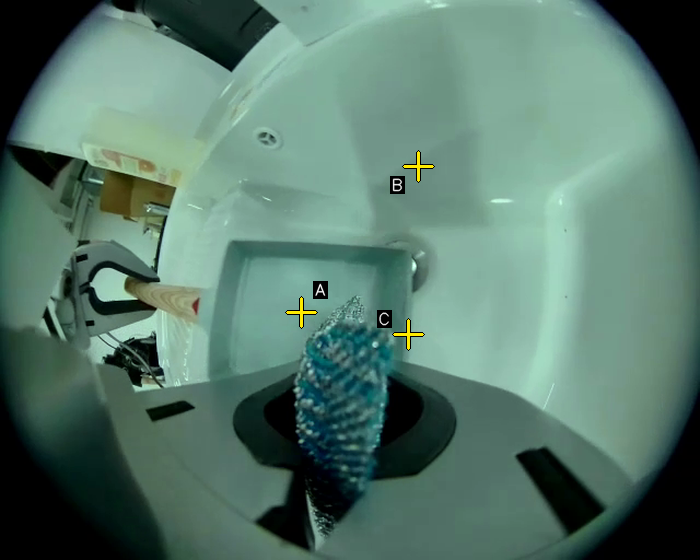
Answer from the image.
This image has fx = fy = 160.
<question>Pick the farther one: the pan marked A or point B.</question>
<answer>The pan marked A.</answer>
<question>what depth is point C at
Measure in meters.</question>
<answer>0.140 m.</answer>
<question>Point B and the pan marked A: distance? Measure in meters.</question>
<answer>0.179 m.</answer>
